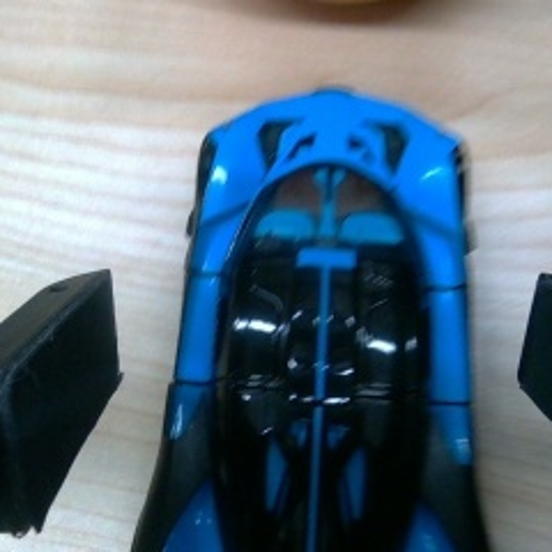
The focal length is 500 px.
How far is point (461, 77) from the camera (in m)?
0.160
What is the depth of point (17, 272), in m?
0.145
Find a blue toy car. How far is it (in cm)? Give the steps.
Pixel: (313, 461)
Opposite edges: (182, 320), (465, 320)
Span in pixels = 465 - 182 = 283 px
Real span ≈ 5.1 cm
Depth = focal length * real span / span in pixels = 500 * 5.1 / 283 = 9.0 cm
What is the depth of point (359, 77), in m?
0.163
